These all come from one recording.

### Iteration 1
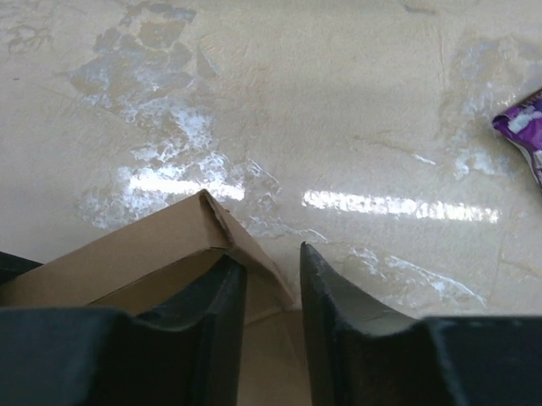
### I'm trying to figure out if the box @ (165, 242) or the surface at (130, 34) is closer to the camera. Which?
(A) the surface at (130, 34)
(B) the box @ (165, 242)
(B) the box @ (165, 242)

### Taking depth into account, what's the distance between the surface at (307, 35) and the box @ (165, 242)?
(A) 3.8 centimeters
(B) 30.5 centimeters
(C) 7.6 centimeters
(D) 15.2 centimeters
(D) 15.2 centimeters

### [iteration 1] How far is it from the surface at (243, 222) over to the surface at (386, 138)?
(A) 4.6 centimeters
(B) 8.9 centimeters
(B) 8.9 centimeters

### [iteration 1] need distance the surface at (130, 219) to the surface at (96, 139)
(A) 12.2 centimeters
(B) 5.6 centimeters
(B) 5.6 centimeters


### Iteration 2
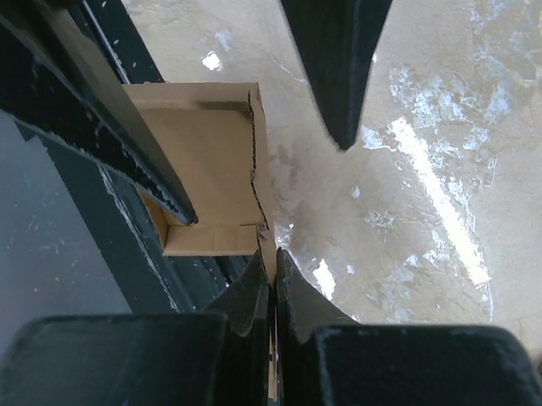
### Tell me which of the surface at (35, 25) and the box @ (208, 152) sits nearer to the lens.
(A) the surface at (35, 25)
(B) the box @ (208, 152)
(A) the surface at (35, 25)

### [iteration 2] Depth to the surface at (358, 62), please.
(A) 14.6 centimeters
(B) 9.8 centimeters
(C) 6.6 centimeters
(B) 9.8 centimeters

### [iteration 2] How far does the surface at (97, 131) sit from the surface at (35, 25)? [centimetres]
2.3 centimeters

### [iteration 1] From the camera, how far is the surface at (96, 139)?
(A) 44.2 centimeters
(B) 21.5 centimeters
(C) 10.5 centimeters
(B) 21.5 centimeters

